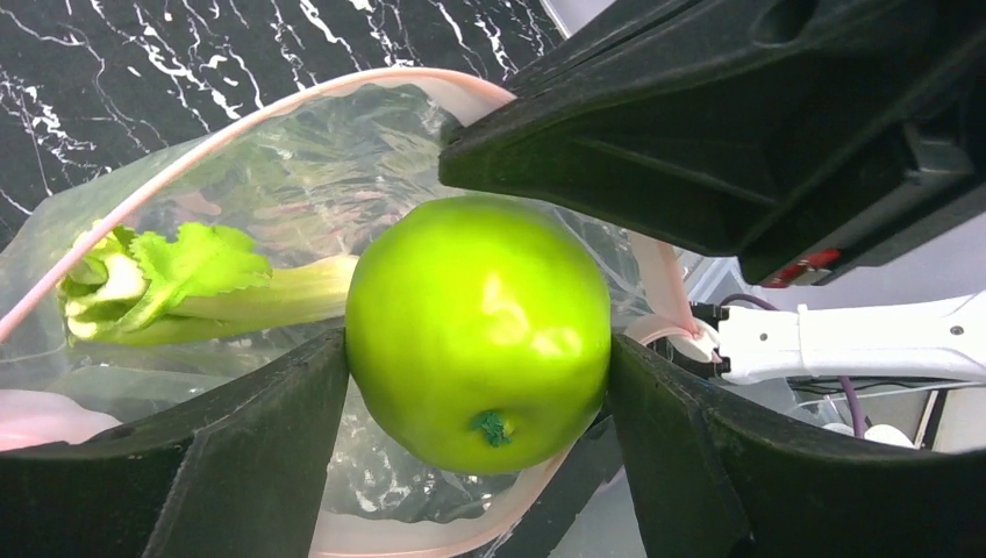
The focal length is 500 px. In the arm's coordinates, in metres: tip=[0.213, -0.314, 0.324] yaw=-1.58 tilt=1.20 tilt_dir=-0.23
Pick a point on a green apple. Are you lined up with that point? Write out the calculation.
Green apple: pixel (477, 305)
Where the gripper would land if lowered straight down: (475, 343)
Offset right in the picture: about -0.017 m
Offset up in the picture: about 0.003 m
Picture right, in the arm's axes = (cos(yaw), sin(yaw)) = (cos(-1.58), sin(-1.58)) = (-0.009, -1.000)
Picture up, in the arm's axes = (-sin(yaw), cos(yaw)) = (1.000, -0.009)
Move = offset right * picture right + offset up * picture up = -0.017 * (-0.009, -1.000) + 0.003 * (1.000, -0.009) = (0.003, 0.017) m
Goal = tip + move = (0.213, -0.314) + (0.003, 0.017) = (0.216, -0.297) m
Length of the move = sqrt(0.003^2 + 0.017^2) = 0.017 m
Lined up (within 0.02 m)? 0.017 < 0.02, so yes
